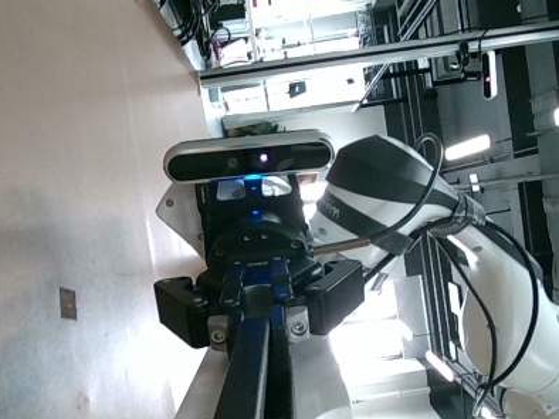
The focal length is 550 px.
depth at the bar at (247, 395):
6 inches
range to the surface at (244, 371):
7 inches
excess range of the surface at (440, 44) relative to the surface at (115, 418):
39 inches
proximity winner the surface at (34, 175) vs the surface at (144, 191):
the surface at (34, 175)
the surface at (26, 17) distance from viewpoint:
17 inches
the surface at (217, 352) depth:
12 inches
